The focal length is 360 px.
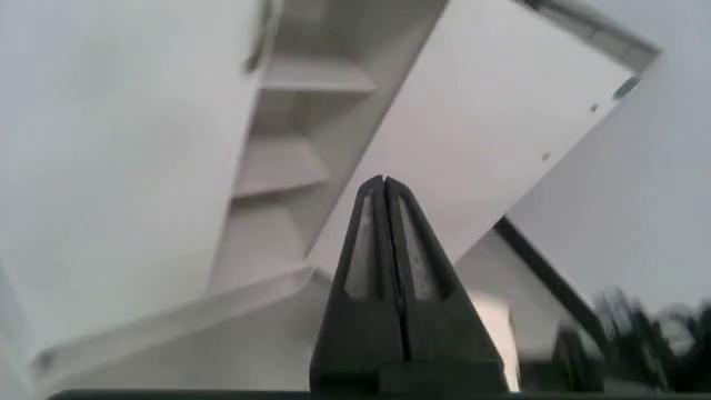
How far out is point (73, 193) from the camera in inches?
12.35

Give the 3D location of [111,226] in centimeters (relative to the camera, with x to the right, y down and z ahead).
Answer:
(-24.0, 2.2, 35.8)

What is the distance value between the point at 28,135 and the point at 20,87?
3.7cm

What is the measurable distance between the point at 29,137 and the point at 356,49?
38.3cm

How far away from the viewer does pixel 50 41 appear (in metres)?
0.242

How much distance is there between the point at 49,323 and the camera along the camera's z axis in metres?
0.384

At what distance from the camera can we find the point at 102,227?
353 mm

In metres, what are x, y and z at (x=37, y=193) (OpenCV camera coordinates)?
(-0.259, -0.008, 0.294)

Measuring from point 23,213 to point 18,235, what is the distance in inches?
0.91

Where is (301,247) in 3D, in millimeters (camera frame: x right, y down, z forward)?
(-94, 81, 679)

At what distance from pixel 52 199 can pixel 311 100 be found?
0.381 metres

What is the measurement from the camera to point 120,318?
1.486ft

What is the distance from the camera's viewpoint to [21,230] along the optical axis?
11.96 inches

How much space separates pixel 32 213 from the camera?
11.85 inches

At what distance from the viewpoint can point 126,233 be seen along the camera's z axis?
14.80 inches

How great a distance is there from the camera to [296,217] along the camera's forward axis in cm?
69.2
